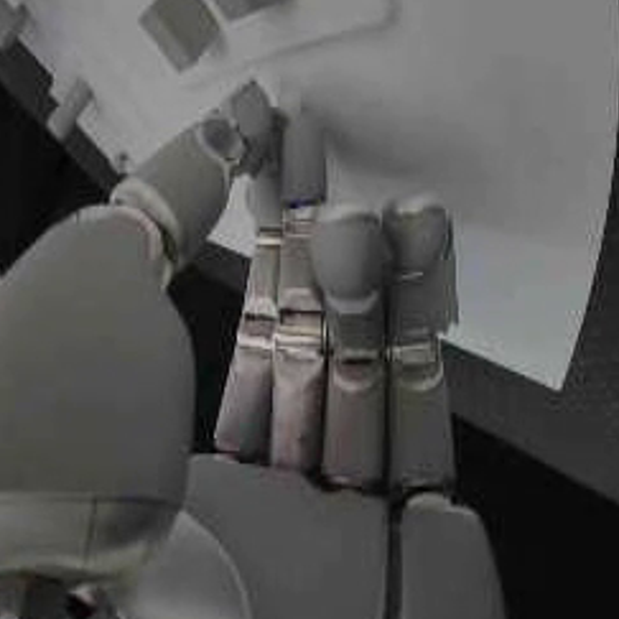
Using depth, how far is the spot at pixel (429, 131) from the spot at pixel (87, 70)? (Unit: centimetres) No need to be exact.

21 cm

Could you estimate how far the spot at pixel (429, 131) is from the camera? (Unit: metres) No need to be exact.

I'd say 0.10 m.

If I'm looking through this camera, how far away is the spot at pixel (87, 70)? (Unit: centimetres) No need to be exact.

It's about 17 cm away.

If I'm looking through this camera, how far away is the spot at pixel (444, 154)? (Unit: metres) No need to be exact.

About 0.10 m from the camera.

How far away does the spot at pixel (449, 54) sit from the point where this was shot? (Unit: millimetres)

Around 77 mm.

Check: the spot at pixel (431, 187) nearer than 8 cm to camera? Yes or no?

No.

